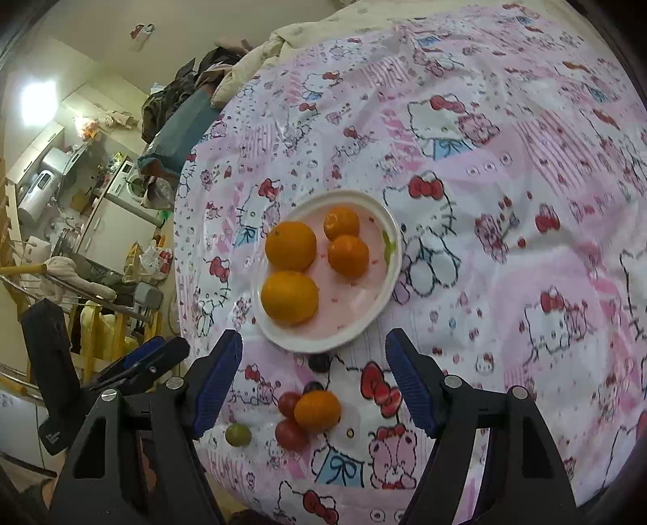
The distance between the lens and pixel (259, 119) is 52.5 centimeters.
Pixel (474, 206) lies at roughly 20.3 centimeters from the camera.
A straight line from pixel (259, 119) to pixel (403, 467) would be 68.4 centimeters long.
The camera sees pixel (300, 106) at a depth of 43.8 centimeters.
Along the camera's viewing axis, pixel (225, 166) is 50.4 centimeters out.
